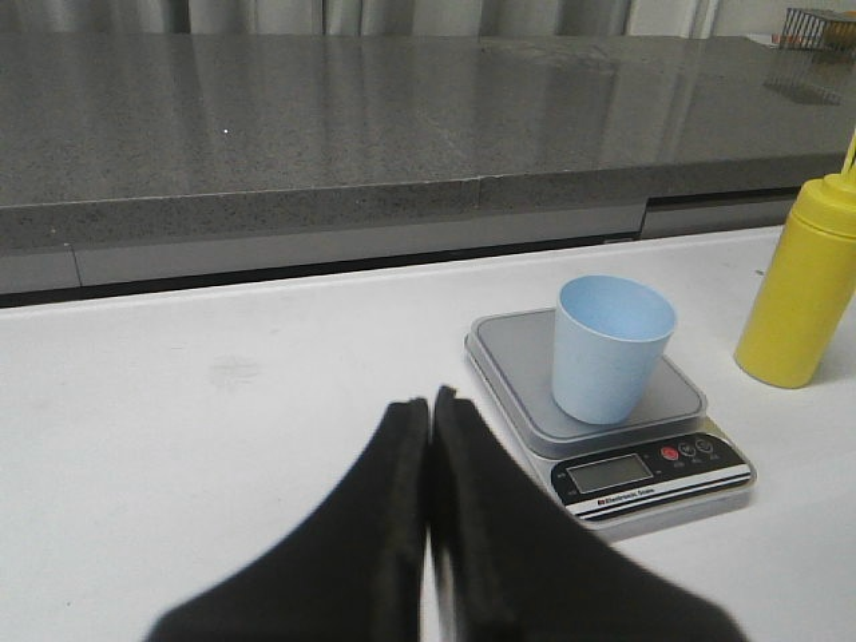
[request] Check whether the cup @ x=613, y=321 measures more than 0.05 meters from side to side. (yes/no)
[reply] yes
[request] How long is the cup @ x=613, y=321, as best you can tell? Give it in m.
[reply] ~0.102 meters
[request] distance camera the cup @ x=613, y=321
Give it in m.
[reply] ~0.466 meters
[request] how far is the bottle @ x=809, y=281 from the cup @ x=613, y=321 in real life
Give it in m.
[reply] ~0.167 meters
[request] Report the depth value at the bottle @ x=809, y=281. Give it in m.
[reply] ~0.504 meters
